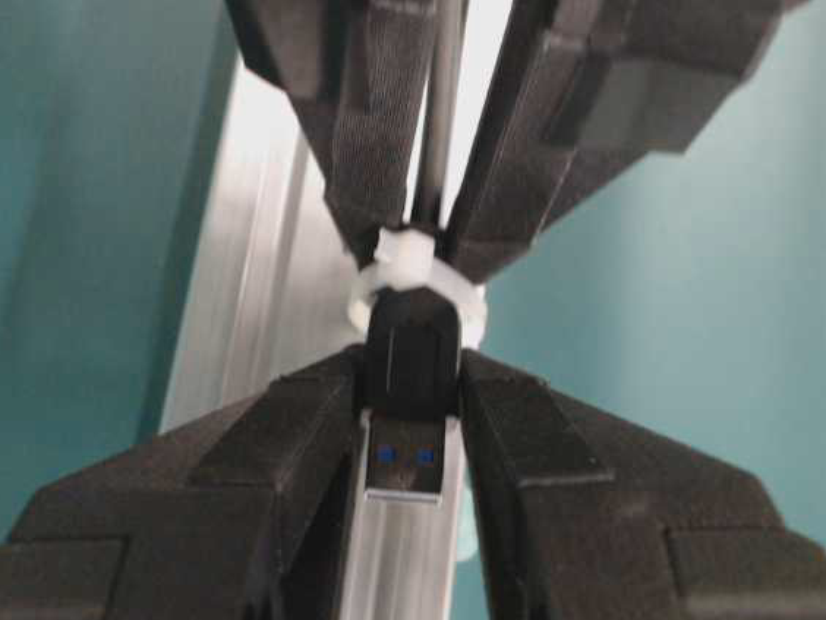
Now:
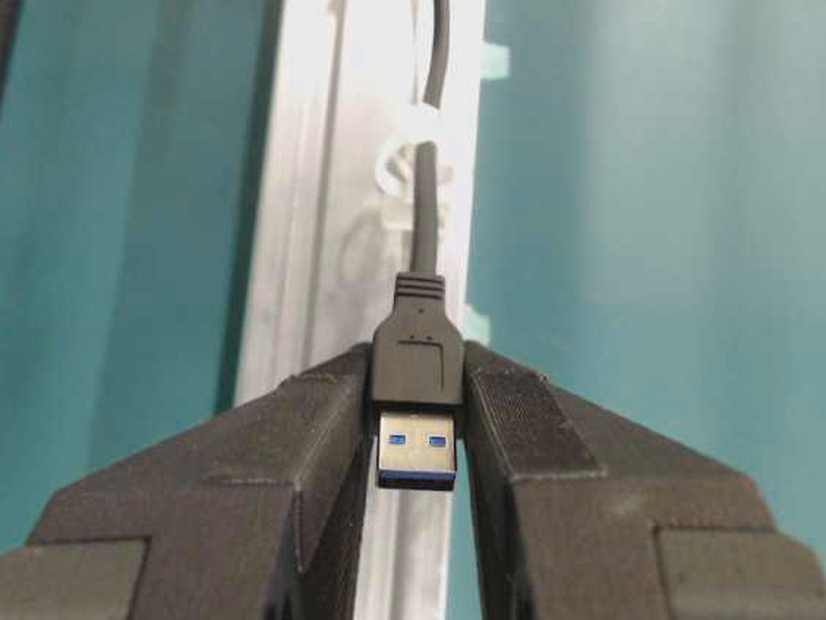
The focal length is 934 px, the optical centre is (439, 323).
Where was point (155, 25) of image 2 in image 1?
[67, 71]
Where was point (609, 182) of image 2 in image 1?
[659, 319]
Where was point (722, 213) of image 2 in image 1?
[803, 368]
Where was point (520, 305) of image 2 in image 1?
hidden
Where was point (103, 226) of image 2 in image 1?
out of view
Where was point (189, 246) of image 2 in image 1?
[84, 378]
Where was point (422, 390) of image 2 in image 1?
moved
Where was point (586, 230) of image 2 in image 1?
[628, 383]
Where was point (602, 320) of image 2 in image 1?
hidden
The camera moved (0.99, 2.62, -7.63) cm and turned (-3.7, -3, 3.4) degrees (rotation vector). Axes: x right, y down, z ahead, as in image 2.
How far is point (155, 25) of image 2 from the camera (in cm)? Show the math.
Same point in image 1: (67, 71)
Lens distortion: small
With the camera's turn undone = (67, 71) rotated by (3.7, 3, -3.4) degrees = (100, 32)
Shift in x = 100 − 155 = -55 px
Pixels from centre = 100 − 439 = -339 px
Depth = (focal length × move right − pixels from centre × move ahead) ÷ shift = (934 × 0.99 − (-339) × (-7.63)) ÷ (-55) = (924.66 − 2586.57) ÷ (-55) = -1661.91 ÷ (-55) = 30.2 cm
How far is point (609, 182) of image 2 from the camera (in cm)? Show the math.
Same point in image 1: (659, 319)
Lens distortion: small
With the camera's turn undone = (659, 319) rotated by (3.7, 3, -3.4) degrees = (710, 243)
Shift in x = 710 − 609 = 101 px
Pixels from centre = 710 − 439 = 271 px
Depth = (focal length × move right − pixels from centre × move ahead) ÷ shift = (934 × 0.99 − 271 × (-7.63)) ÷ 101 = (924.66 − (-2067.73)) ÷ 101 = 2992.39 ÷ 101 = 29.6 cm
